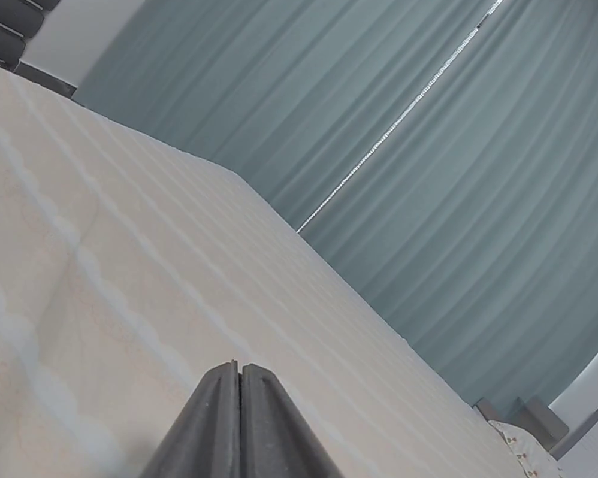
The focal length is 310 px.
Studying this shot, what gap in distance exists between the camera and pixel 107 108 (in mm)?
1534

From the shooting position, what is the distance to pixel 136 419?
0.394 feet

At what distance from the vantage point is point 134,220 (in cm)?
26.1

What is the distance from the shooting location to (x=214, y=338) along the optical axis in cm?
22.6

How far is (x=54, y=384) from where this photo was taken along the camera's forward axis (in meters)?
0.098

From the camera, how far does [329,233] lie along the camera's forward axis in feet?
4.758

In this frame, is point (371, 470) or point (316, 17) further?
point (316, 17)

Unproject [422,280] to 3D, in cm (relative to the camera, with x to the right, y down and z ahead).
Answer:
(57.4, 19.2, 142.1)

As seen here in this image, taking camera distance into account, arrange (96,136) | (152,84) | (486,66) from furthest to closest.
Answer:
(152,84) → (486,66) → (96,136)

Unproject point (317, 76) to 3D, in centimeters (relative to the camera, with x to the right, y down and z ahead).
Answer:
(11.1, -78.2, 139.8)

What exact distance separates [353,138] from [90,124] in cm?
122.3

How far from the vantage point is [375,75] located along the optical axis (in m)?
1.368

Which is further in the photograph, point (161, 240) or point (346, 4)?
point (346, 4)

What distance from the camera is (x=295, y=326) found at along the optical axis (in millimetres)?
383

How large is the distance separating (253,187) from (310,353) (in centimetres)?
120.9

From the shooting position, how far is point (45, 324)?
0.373 feet

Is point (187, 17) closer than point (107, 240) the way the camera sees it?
No

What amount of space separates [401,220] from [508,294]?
2.140ft

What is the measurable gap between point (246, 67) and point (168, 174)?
1.234 meters

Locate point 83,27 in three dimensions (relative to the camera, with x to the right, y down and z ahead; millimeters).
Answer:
(-1204, -1225, 1270)

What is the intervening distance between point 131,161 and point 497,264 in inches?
61.36

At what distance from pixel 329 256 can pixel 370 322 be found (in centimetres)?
63.1

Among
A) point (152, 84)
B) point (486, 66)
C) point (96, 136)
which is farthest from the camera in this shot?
point (152, 84)
